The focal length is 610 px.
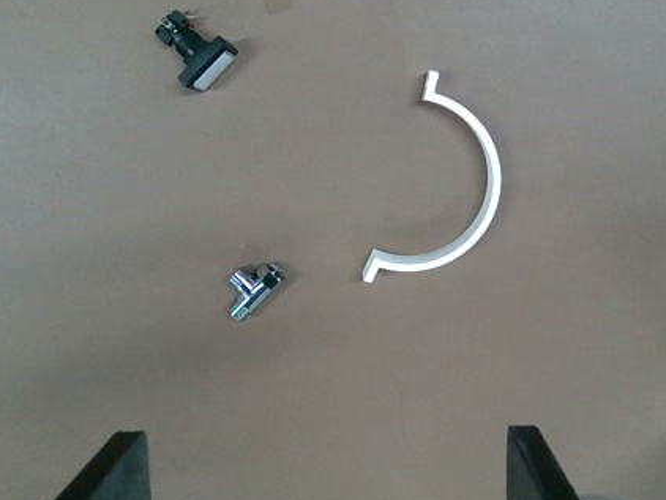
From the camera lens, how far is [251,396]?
0.603 metres

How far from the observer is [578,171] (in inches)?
21.13

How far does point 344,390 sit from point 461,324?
0.129 meters

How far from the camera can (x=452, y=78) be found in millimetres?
521

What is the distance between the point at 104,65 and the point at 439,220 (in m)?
0.324

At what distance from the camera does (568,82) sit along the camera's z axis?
0.518 meters

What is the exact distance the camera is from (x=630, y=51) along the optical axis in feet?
1.669

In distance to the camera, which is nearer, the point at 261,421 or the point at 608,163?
the point at 608,163

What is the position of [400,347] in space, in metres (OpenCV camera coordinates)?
(0.064, 0.092, 0.585)

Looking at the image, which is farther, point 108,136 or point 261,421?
point 261,421

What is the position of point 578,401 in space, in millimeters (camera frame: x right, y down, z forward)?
(240, 148, 592)

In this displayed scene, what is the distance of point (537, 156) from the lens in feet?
1.755

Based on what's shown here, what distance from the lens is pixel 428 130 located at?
0.533 meters

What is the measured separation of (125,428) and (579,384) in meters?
0.443

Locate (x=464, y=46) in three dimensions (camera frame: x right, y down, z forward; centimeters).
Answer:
(11.4, -17.7, 51.4)

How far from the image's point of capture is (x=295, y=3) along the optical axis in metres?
0.512

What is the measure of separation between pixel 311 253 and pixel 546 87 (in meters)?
0.257

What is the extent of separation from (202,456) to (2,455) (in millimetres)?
196

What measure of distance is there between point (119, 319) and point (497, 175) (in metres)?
0.373

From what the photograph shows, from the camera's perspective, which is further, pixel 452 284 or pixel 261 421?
pixel 261 421

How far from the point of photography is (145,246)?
57.0cm
